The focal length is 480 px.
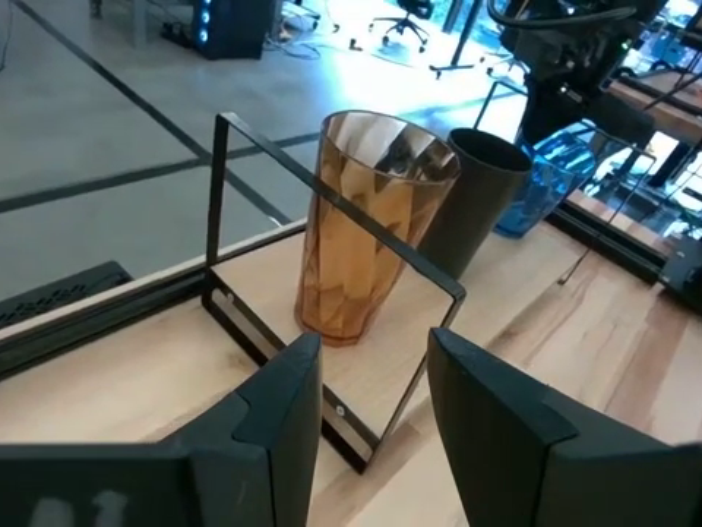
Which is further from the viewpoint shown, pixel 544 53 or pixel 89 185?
pixel 89 185

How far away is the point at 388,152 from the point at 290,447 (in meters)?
0.285

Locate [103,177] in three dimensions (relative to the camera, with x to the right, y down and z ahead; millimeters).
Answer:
(-967, -333, 1798)

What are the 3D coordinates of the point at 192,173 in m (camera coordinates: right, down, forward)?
(-0.676, -0.381, 1.985)

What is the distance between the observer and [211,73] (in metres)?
2.845

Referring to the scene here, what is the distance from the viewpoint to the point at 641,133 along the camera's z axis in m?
0.455

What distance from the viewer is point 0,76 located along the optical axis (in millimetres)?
2144

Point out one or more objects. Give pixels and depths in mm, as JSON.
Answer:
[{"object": "amber tumbler", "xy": [348, 267], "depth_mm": 308}]

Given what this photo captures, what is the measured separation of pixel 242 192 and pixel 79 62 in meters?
1.374

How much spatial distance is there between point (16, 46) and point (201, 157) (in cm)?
133.6

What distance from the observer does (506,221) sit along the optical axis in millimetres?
591

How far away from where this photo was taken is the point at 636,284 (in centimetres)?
65.2

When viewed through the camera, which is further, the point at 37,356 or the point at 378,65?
the point at 378,65

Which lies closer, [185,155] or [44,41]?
[185,155]

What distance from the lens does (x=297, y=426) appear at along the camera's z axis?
72 mm

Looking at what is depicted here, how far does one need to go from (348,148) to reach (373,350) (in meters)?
0.163

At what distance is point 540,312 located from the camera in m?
0.545

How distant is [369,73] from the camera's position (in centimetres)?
365.3
